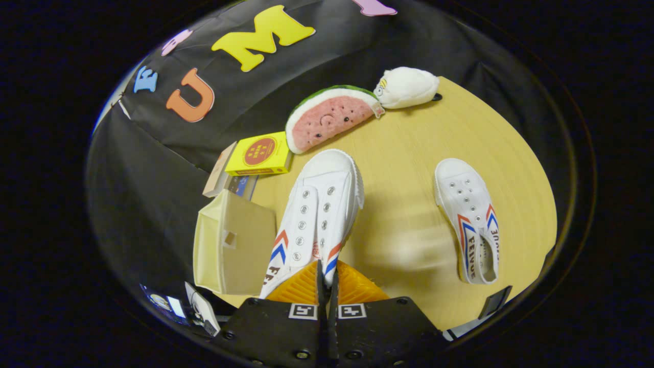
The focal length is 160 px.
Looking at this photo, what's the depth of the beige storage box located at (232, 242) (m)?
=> About 0.263 m from the camera.
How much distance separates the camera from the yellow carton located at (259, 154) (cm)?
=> It's roughly 52.0 cm from the lens.
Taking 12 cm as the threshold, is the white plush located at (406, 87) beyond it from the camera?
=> yes
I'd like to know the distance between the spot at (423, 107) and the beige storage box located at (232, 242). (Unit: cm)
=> It comes to 62.4 cm.
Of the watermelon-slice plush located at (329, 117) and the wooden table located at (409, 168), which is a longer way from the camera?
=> The watermelon-slice plush is deeper.
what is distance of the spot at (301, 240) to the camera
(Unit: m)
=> 0.145 m from the camera.
